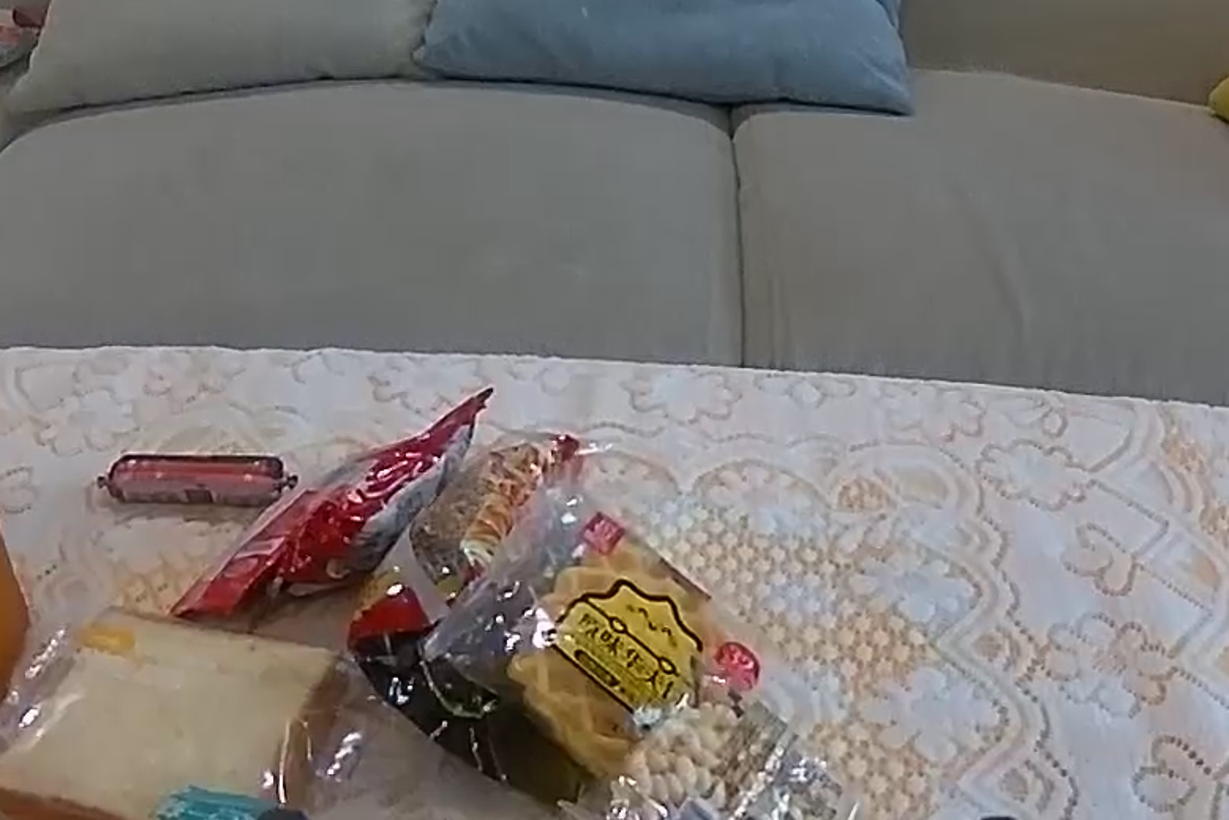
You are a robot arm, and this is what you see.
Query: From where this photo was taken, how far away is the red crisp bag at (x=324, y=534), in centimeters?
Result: 44 cm
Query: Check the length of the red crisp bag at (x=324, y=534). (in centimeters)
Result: 13 cm
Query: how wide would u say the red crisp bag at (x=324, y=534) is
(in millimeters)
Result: 39 mm
